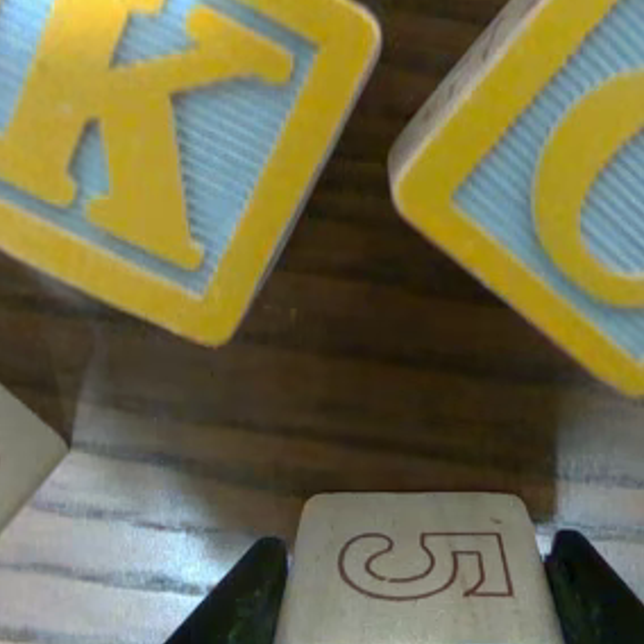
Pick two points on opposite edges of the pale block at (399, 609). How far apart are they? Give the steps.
True span ≈ 2.9 cm
Edge pixels: (282, 609), (554, 609)
Span in the image = 554 − 282 = 272 px
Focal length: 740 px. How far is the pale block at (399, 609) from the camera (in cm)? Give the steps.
Depth = focal length × true span / span in the image = 740 × 2.9 / 272 = 7.9 cm
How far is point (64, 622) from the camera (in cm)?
10.5
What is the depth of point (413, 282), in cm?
9.2
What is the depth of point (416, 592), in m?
0.081
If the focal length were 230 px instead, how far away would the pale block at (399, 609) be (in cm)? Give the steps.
Depth = focal length × true span / span in the image = 230 × 2.9 / 272 = 2.5 cm
